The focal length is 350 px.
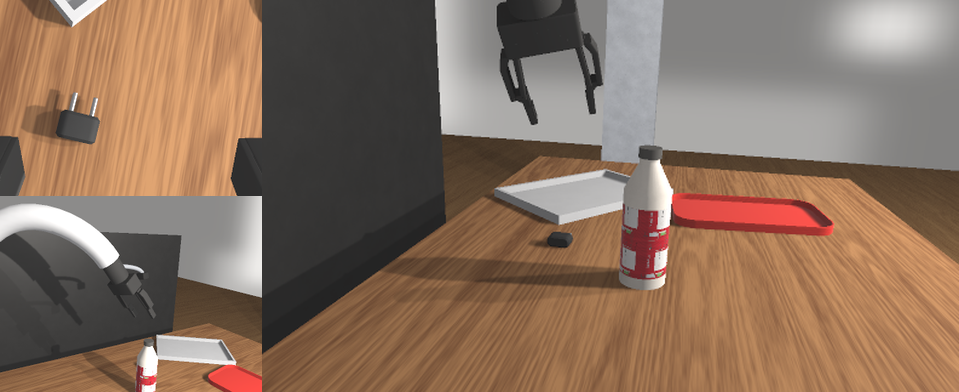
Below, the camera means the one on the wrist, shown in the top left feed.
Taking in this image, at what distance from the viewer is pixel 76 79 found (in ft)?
1.077

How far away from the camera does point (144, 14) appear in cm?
34.8

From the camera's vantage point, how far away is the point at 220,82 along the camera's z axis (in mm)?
361

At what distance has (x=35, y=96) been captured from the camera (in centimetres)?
31.9
